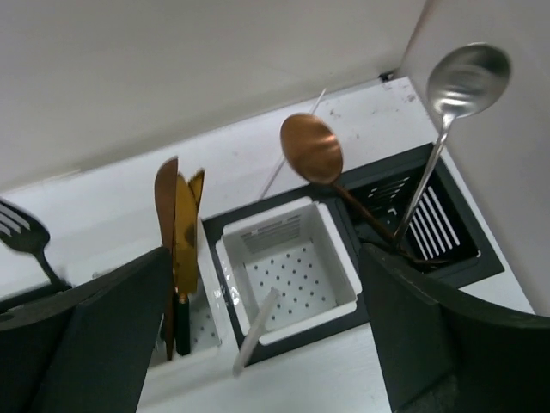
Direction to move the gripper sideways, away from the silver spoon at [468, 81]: left.
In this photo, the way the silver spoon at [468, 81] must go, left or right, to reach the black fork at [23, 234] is left.
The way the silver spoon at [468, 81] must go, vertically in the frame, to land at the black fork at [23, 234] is down.
